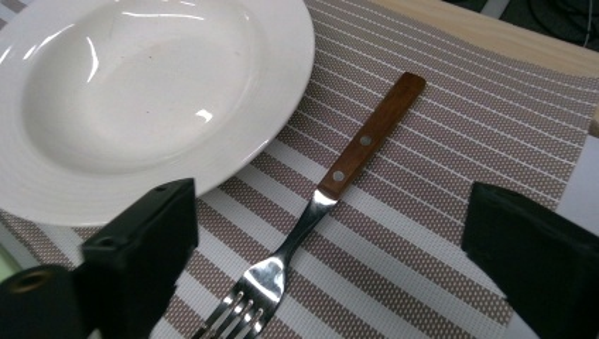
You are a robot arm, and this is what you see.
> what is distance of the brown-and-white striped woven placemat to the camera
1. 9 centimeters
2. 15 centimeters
2
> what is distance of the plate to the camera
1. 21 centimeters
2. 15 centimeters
1
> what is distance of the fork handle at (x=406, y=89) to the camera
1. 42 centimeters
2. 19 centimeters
2
